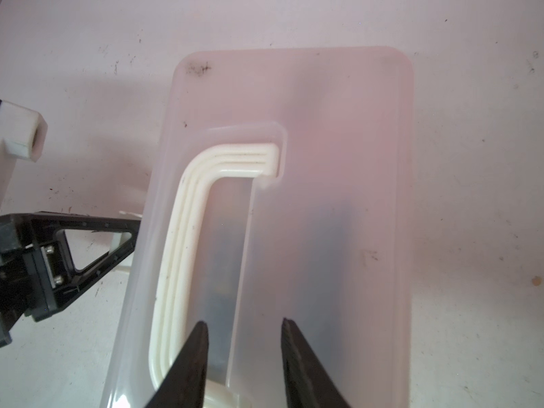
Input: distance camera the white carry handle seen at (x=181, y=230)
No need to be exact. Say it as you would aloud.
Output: twelve centimetres
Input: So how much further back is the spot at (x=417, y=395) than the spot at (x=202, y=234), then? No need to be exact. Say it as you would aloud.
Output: nine centimetres
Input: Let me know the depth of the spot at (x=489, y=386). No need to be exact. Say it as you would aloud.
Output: twenty-one centimetres
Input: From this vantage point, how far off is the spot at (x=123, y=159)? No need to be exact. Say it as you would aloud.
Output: twenty-seven centimetres
